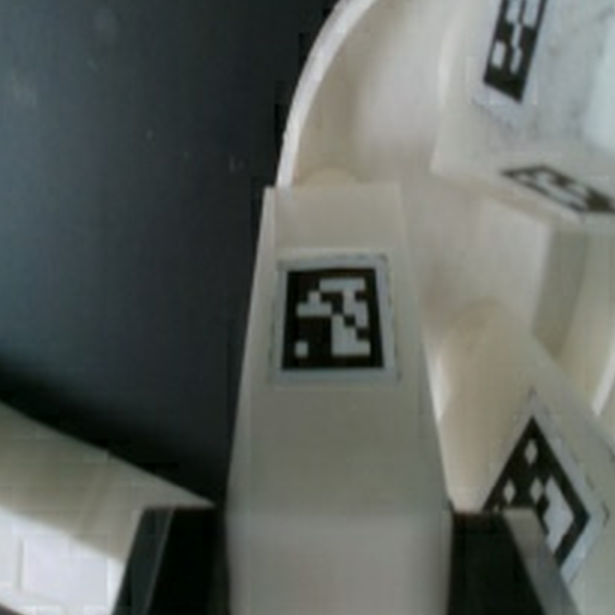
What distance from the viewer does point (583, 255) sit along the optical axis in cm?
15.4

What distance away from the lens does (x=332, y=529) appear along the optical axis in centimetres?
6.8

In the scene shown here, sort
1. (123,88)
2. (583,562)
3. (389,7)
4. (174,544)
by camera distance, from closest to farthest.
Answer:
(174,544) → (583,562) → (389,7) → (123,88)

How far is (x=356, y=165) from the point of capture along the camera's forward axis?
0.15 metres

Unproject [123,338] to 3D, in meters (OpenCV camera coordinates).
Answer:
(-0.068, 0.006, 0.174)

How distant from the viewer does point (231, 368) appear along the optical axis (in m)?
0.18

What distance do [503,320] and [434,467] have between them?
7.9 cm

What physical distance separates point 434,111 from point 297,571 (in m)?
0.10

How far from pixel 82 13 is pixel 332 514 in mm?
134

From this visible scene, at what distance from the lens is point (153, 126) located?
159 mm

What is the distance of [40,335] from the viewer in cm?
17.4

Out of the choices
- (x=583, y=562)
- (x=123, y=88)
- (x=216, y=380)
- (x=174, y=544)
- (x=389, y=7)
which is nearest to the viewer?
(x=174, y=544)

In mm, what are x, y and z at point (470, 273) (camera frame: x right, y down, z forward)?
(55, -7, 159)

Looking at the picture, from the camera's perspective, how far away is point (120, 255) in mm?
168

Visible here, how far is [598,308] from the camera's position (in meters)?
0.15

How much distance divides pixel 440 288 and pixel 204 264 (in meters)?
0.08

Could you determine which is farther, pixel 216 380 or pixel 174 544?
pixel 216 380

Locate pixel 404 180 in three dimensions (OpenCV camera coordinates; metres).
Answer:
(0.032, -0.023, 0.154)

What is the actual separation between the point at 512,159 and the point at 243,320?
0.10 m

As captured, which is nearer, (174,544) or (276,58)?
(174,544)

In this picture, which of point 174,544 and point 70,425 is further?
point 70,425

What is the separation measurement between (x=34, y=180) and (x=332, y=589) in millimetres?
143

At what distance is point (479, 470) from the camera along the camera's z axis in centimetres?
12.8
